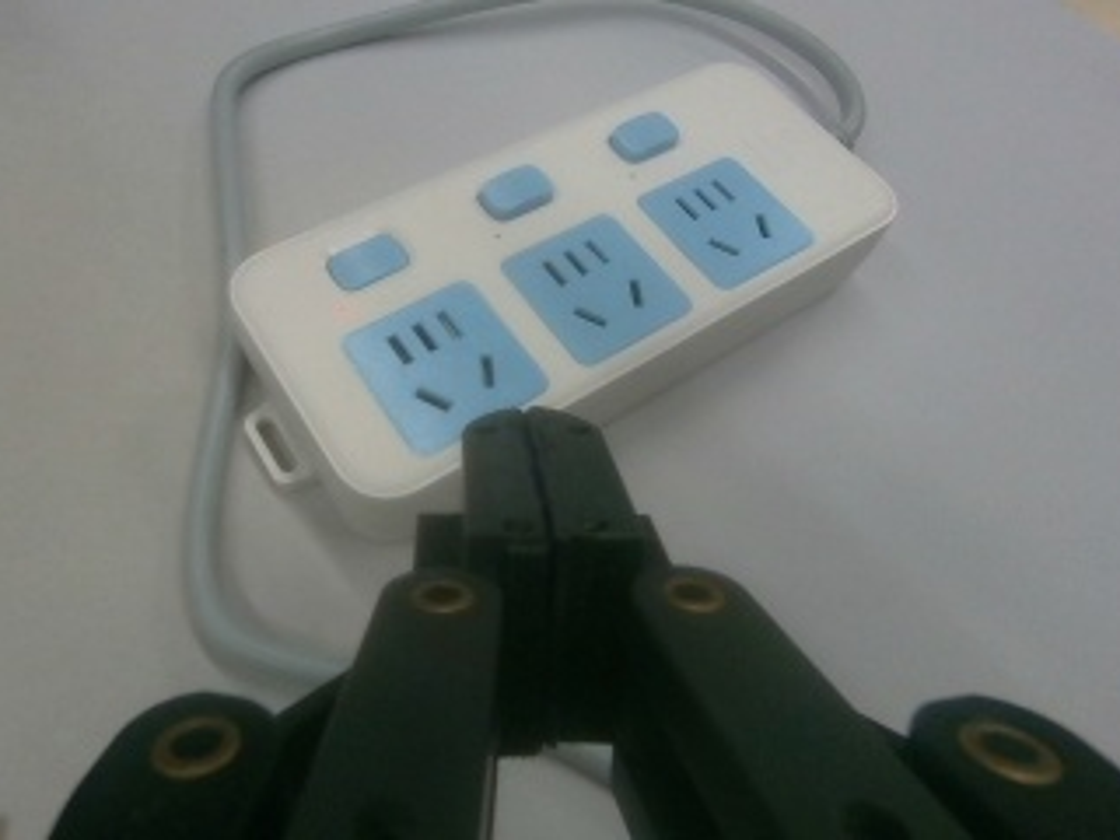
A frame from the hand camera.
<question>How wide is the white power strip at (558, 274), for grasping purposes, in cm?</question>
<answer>7.4 cm</answer>
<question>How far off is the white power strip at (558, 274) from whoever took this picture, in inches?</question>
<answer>7.1 in</answer>
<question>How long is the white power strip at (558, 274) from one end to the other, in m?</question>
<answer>0.176 m</answer>
